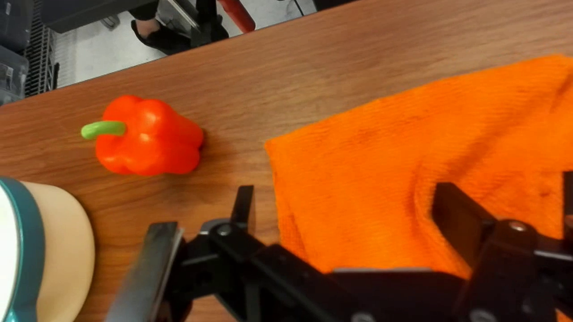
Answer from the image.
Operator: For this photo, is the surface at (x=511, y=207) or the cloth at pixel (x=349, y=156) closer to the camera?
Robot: the surface at (x=511, y=207)
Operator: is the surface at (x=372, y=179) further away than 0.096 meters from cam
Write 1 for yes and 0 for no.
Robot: 1
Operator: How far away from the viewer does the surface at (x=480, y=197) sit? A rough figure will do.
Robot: ~0.17 meters
